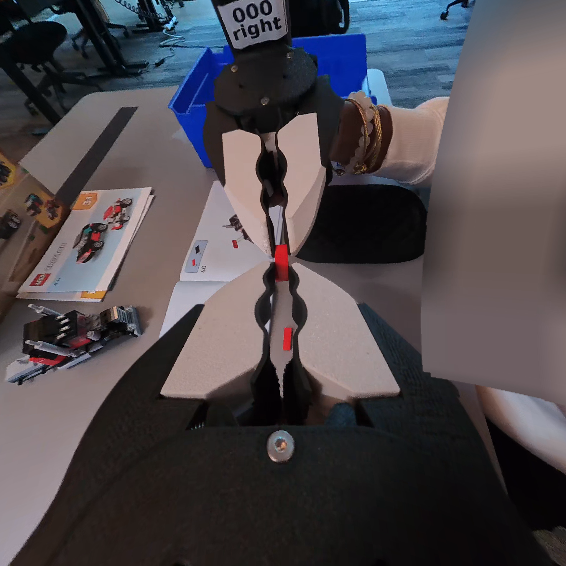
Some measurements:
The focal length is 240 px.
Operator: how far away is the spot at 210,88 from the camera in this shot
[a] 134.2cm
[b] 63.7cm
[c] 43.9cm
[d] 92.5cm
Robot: c
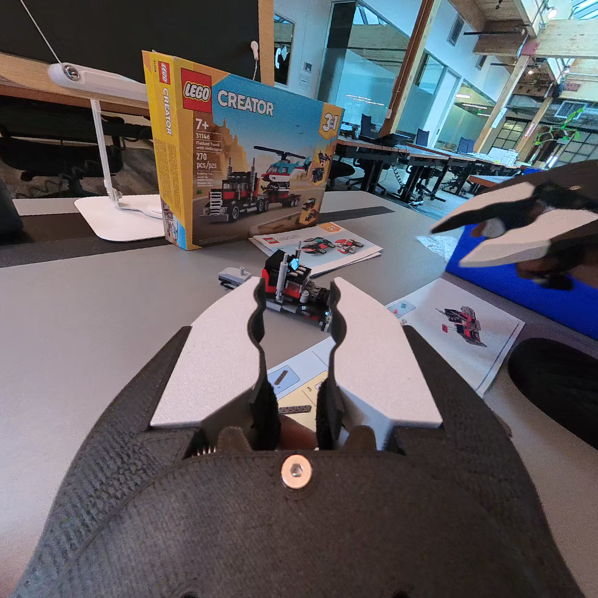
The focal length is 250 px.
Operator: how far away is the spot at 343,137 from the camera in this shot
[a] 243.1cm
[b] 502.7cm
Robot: a
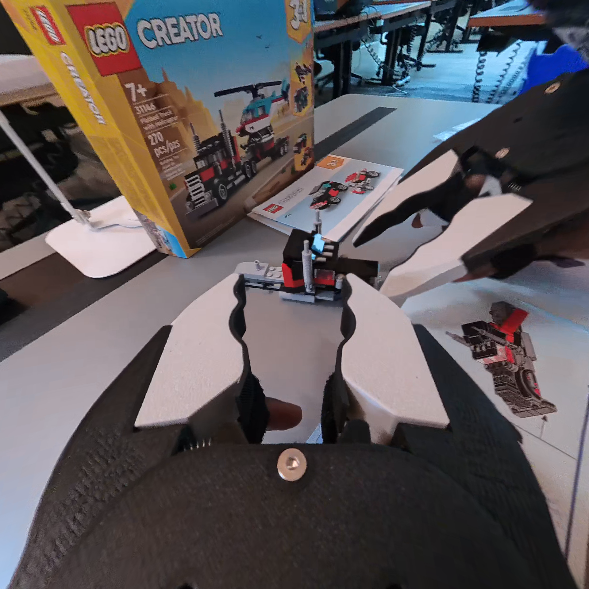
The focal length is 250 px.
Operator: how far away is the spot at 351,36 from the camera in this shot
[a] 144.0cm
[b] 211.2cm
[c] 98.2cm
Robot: b
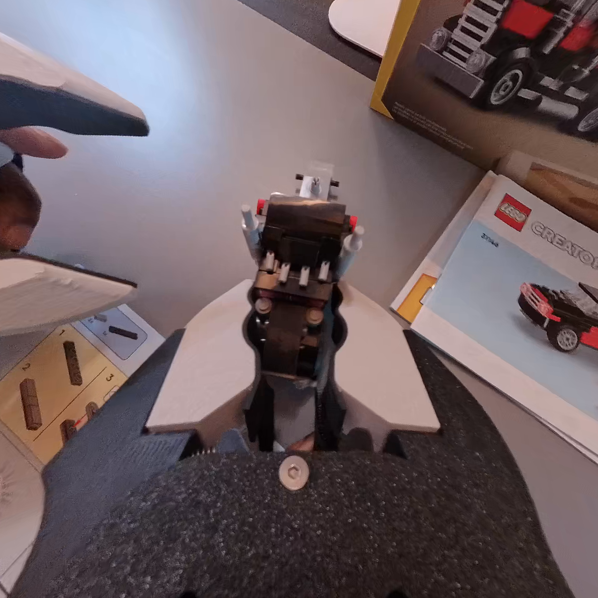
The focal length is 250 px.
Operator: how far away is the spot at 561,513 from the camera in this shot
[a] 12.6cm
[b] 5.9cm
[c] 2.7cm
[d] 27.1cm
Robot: a
